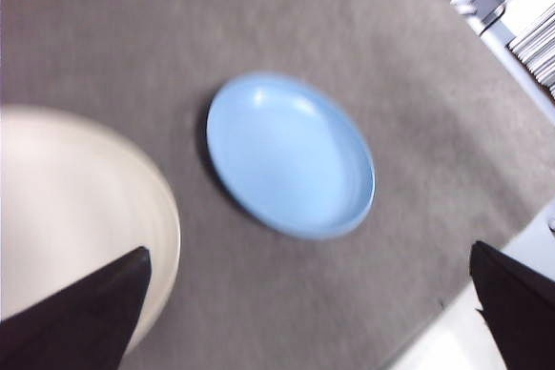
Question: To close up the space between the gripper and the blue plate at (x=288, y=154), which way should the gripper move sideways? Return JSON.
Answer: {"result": "left"}

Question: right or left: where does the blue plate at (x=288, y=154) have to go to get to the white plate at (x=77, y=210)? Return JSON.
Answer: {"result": "left"}

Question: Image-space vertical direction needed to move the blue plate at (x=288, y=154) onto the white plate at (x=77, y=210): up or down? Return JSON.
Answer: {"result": "down"}

